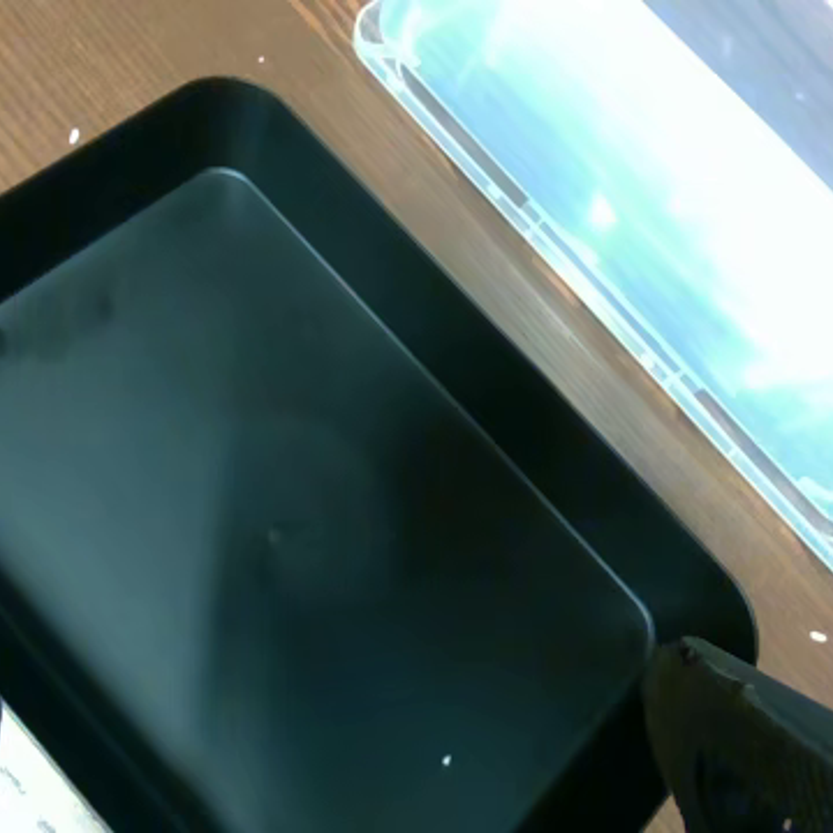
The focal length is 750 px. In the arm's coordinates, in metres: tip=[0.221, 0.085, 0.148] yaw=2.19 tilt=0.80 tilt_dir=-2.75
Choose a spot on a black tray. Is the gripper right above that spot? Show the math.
Black tray: pixel (262, 533)
Going straight down, the gripper lands at: (204, 670)
Error right in the picture ~ 0.018 m
Error up in the picture ~ 0.045 m
Picture right, in the arm's axes = (cos(yaw), sin(yaw)) = (cos(2.19), sin(2.19)) = (-0.580, 0.814)
Picture up, in the arm's axes = (-sin(yaw), cos(yaw)) = (-0.814, -0.580)
Move = error right * picture right + error up * picture up = 0.018 * (-0.580, 0.814) + 0.045 * (-0.814, -0.580) = (-0.047, -0.011) m
Target = tip + move = (0.221, 0.085) + (-0.047, -0.011) = (0.174, 0.074) m
Length of the move = sqrt((-0.047)**2 + (-0.011)**2) = 0.048 m
Lined up (within 0.02 m)? 0.048 >= 0.02, so no
